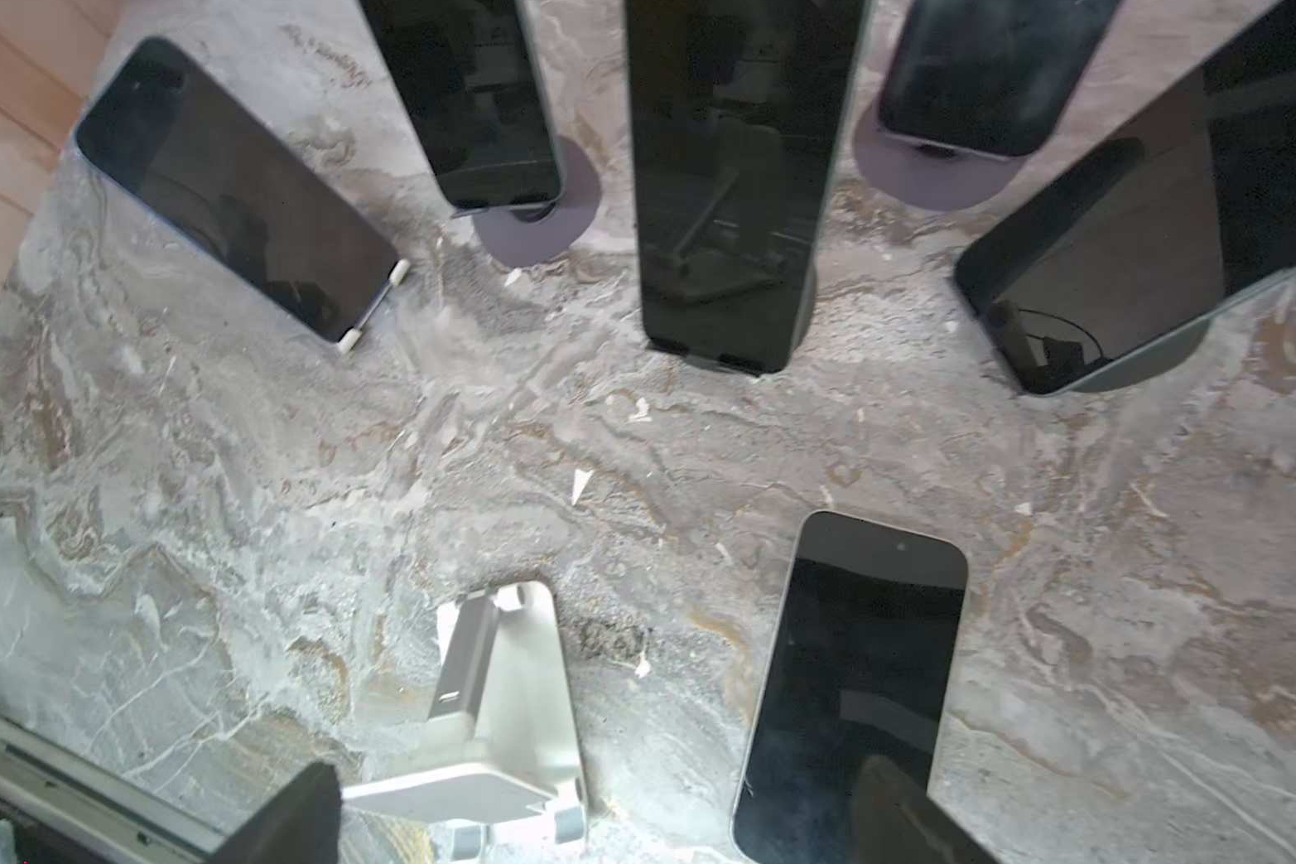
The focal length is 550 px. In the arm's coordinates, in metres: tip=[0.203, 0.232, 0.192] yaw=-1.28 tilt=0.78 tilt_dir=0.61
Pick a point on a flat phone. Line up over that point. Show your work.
Flat phone: pixel (854, 694)
Where the gripper would land: (702, 689)
Error right in the picture ≈ 0.066 m
Error up in the picture ≈ 0.000 m
Picture right, in the arm's axes = (cos(yaw), sin(yaw)) = (cos(-1.28), sin(-1.28)) = (0.287, -0.958)
Picture up, in the arm's axes = (-sin(yaw), cos(yaw)) = (0.958, 0.287)
Move = error right × picture right + error up × picture up = 0.066 × (0.287, -0.958) + 0.000 × (0.958, 0.287) = (0.019, -0.063) m
New position = tip + move = (0.203, 0.232) + (0.019, -0.063) = (0.222, 0.169) m
Distance to move = √(0.019² + (-0.063)²) = 0.066 m
Lined up already (within 0.02 m)? 0.066 ≥ 0.02, so no
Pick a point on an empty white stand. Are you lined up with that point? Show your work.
Empty white stand: pixel (501, 721)
Where the gripper would land: (702, 689)
Error right in the picture ≈ -0.098 m
Error up in the picture ≈ -0.014 m
Picture right, in the arm's axes = (cos(yaw), sin(yaw)) = (cos(-1.28), sin(-1.28)) = (0.287, -0.958)
Picture up, in the arm's axes = (-sin(yaw), cos(yaw)) = (0.958, 0.287)
Move = error right × picture right + error up × picture up = -0.098 × (0.287, -0.958) + (-0.014) × (0.958, 0.287) = (-0.042, 0.090) m
New position = tip + move = (0.203, 0.232) + (-0.042, 0.090) = (0.161, 0.322) m
Distance to move = √((-0.042)² + 0.090²) = 0.099 m
Lined up (within 0.02 m)? 0.099 ≥ 0.02, so no
